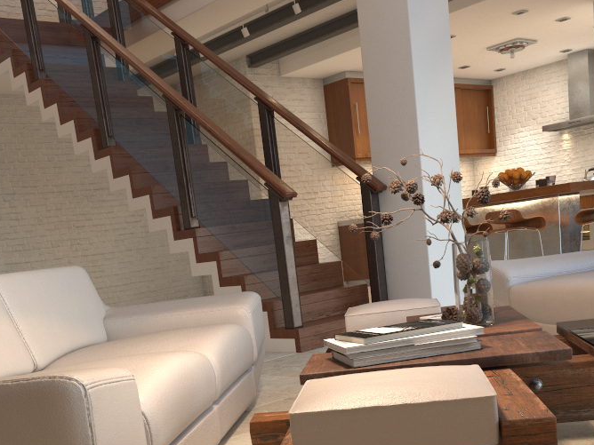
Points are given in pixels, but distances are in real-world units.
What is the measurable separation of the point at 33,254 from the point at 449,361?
8.54 m

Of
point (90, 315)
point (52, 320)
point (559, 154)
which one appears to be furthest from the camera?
point (559, 154)

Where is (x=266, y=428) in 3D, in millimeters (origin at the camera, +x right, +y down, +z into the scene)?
(-92, 614, 2286)

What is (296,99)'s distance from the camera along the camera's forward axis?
35.7 feet

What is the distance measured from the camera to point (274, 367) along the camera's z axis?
4676 mm

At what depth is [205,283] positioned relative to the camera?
37.3 feet

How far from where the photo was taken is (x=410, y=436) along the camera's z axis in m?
1.46

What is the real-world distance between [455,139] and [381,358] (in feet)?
13.3

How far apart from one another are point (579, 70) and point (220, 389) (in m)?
10.3

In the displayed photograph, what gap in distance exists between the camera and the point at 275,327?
17.6ft

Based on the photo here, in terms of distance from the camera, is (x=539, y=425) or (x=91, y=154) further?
(x=91, y=154)

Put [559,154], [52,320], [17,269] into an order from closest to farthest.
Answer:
[52,320] < [17,269] < [559,154]

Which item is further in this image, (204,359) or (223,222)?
(223,222)

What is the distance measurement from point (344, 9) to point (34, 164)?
411 centimetres

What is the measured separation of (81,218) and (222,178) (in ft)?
16.6

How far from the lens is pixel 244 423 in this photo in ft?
10.6

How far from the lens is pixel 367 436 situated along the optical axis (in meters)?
1.47

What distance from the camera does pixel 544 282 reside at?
3.49 m

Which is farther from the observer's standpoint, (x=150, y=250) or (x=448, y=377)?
(x=150, y=250)

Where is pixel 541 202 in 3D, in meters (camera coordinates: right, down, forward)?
(2.19, -0.16, 7.29)

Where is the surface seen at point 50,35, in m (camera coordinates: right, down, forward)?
(-2.16, -1.58, 7.30)

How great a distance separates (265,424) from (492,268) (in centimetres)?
183

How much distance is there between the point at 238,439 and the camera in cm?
295
